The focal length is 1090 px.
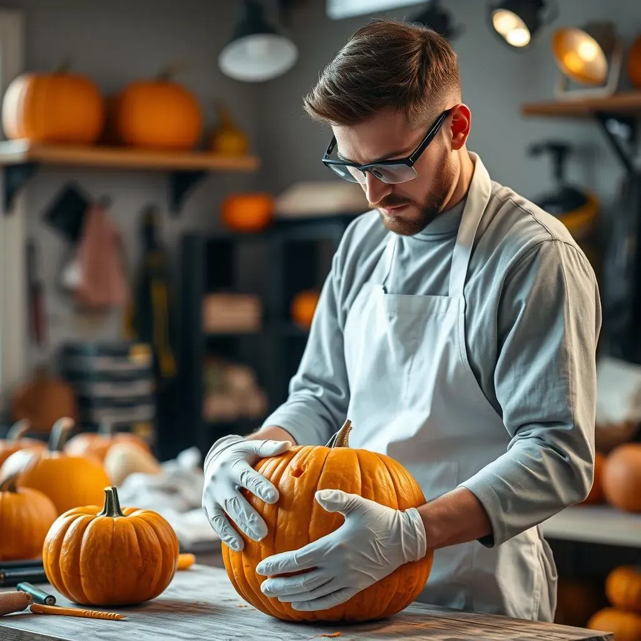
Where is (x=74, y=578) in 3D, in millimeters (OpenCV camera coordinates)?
(-364, 381, 1618)

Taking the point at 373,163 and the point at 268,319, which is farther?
the point at 268,319

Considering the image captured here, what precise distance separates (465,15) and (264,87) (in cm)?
139

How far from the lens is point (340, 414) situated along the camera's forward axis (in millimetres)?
1988

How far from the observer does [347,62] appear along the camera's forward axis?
5.27 ft

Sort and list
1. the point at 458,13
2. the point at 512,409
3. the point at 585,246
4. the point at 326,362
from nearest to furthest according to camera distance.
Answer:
1. the point at 512,409
2. the point at 326,362
3. the point at 585,246
4. the point at 458,13

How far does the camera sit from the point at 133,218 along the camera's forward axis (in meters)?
5.30

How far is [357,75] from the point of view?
1.59 meters

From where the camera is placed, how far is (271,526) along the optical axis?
1.50 meters

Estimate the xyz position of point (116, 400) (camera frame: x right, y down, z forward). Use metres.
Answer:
(-0.89, 0.35, 4.77)

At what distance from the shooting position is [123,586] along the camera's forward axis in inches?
63.6

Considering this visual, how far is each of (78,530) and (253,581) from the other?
0.99ft

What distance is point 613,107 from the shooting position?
3.81 meters

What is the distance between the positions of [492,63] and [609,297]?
1438 millimetres

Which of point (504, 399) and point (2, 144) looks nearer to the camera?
point (504, 399)

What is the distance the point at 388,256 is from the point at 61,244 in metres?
3.40

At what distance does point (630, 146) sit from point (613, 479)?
4.54 feet

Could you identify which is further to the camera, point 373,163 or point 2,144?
point 2,144

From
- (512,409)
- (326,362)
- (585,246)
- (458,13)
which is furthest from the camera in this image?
(458,13)

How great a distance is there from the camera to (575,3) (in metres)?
4.29

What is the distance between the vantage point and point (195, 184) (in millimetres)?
5309

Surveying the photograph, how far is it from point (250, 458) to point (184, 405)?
3.73 metres

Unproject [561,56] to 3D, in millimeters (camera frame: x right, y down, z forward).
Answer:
(835, -915, 3787)
